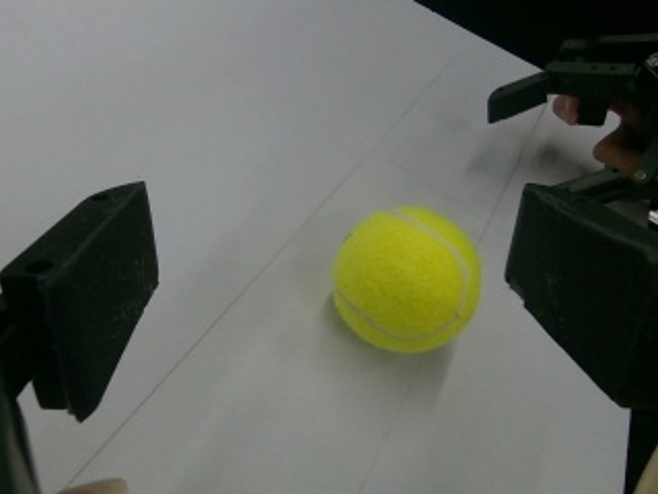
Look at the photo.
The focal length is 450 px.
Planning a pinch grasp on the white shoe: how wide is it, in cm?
Can't see any white shoe
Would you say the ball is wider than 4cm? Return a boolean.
True
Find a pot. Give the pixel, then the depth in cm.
Not found
